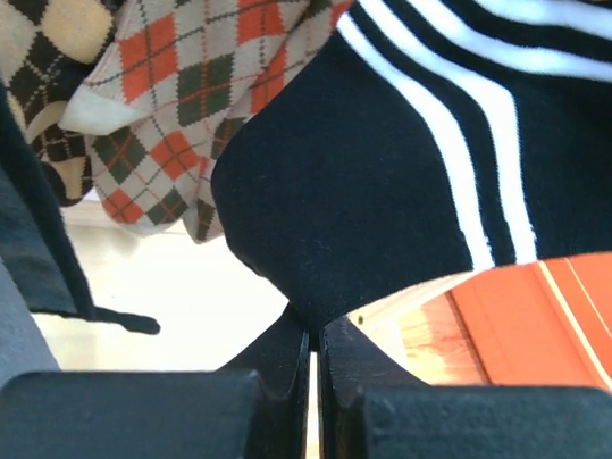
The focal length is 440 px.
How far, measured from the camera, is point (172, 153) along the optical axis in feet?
1.016

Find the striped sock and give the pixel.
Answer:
(401,190)

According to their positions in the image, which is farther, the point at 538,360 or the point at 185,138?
the point at 538,360

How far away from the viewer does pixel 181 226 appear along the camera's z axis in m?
0.495

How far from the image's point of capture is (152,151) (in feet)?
1.003

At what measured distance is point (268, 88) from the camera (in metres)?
0.257

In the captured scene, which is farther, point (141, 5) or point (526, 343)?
point (526, 343)

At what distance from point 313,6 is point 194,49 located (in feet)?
0.242

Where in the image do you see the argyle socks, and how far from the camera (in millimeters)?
[207, 66], 250 millimeters

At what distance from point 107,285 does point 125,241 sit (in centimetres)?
5.3

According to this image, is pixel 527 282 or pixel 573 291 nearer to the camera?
pixel 527 282

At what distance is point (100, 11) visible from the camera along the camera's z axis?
0.724 feet

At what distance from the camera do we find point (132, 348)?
40.7 centimetres

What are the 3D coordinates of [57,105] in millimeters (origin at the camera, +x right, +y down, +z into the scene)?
(-145, -73, 262)

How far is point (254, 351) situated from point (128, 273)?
39.2 centimetres

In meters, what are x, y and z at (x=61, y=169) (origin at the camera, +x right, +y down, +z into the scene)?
(-0.189, -0.046, 0.347)

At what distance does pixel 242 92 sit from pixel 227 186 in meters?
0.155

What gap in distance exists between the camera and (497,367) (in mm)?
544

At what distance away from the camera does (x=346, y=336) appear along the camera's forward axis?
9.9cm
